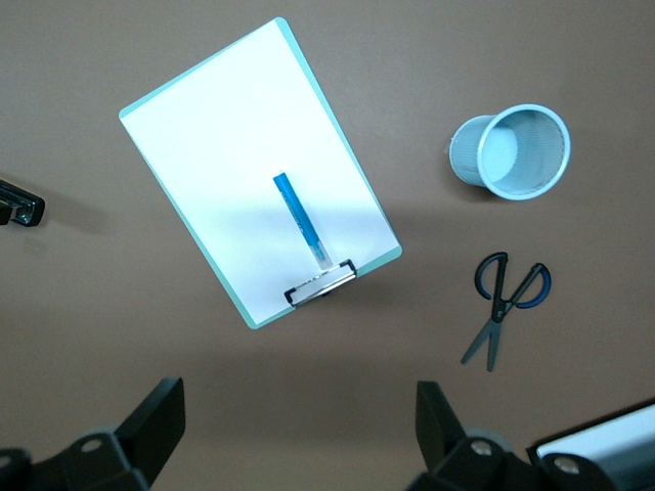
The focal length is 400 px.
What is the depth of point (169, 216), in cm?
48.7
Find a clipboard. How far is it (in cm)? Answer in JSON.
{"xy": [257, 164], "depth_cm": 47.2}
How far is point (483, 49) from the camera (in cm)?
44.8
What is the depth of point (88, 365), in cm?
53.2
